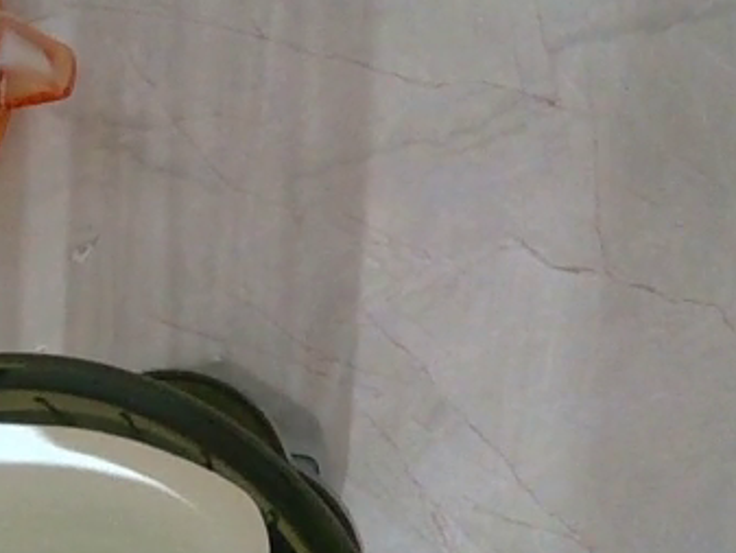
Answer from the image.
From this vantage point, how far off is pixel [243, 16], in cm?

28.4 centimetres

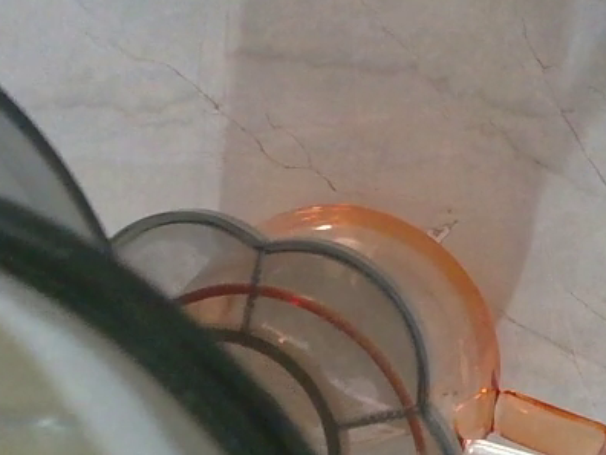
From this vantage point, how far off is pixel [49, 81], in cm?

23.5 centimetres

